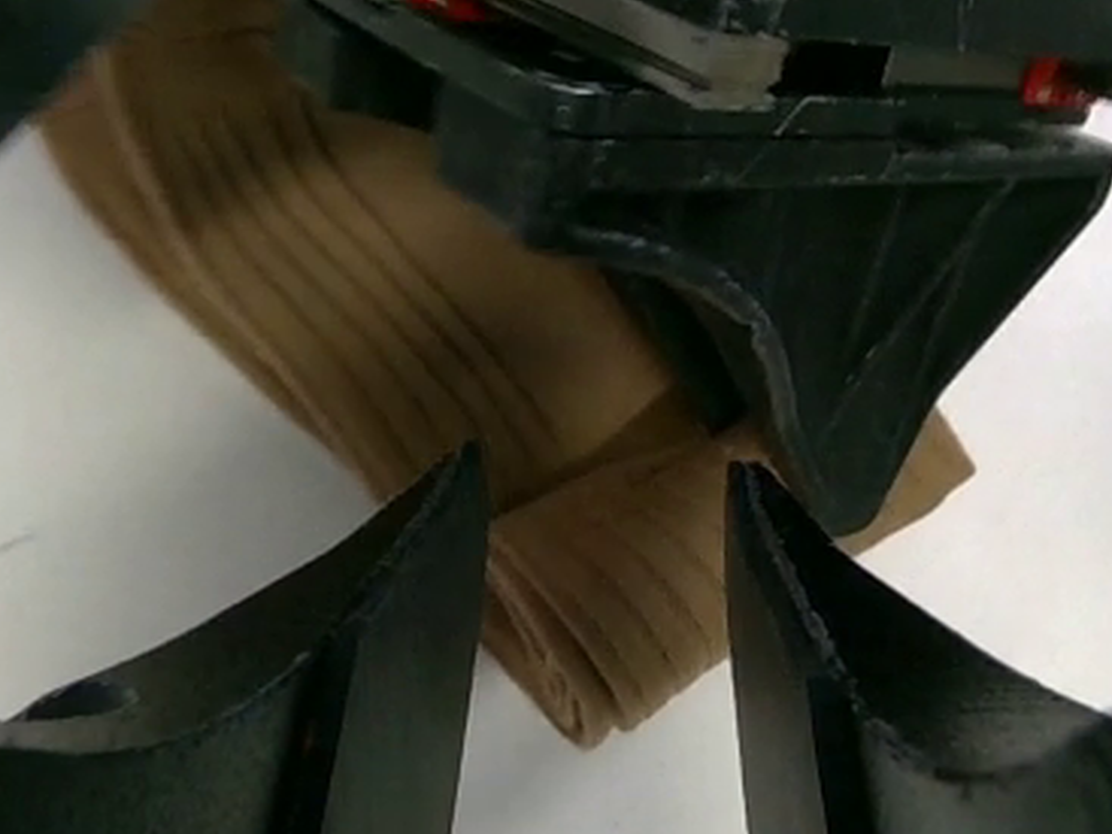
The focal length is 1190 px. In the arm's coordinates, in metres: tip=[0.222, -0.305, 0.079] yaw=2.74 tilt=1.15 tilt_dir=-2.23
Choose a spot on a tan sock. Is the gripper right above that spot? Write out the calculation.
Tan sock: at (295, 222)
Spot straight below the gripper: (423, 509)
Gap right in the image ≈ -0.028 m
Gap up in the image ≈ 0.045 m
Image right, in the arm's axes = (cos(yaw), sin(yaw)) = (cos(2.74), sin(2.74)) = (-0.920, 0.391)
Image up, in the arm's axes = (-sin(yaw), cos(yaw)) = (-0.391, -0.920)
Move = gap right × image right + gap up × image up = -0.028 × (-0.920, 0.391) + 0.045 × (-0.391, -0.920) = (0.008, -0.052) m
Target = tip + move = (0.222, -0.305) + (0.008, -0.052) = (0.230, -0.357) m
Distance to move = √(0.008² + (-0.052)²) = 0.053 m
Lined up (within 0.02 m)? 0.053 ≥ 0.02, so no
